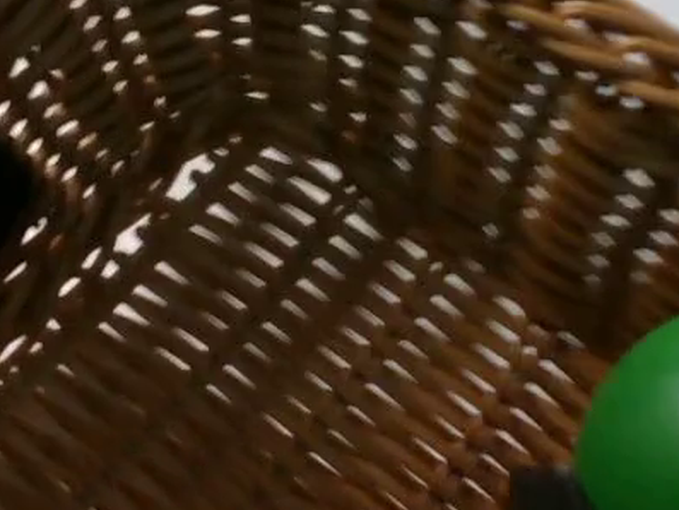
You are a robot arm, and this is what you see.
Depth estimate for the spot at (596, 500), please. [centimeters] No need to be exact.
About 12cm
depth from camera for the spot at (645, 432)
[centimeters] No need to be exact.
About 12cm
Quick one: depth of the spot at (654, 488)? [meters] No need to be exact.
About 0.11m
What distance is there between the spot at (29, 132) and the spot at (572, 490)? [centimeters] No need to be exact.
About 14cm
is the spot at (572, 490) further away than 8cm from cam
Yes
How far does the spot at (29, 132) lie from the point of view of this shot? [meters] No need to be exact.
About 0.20m
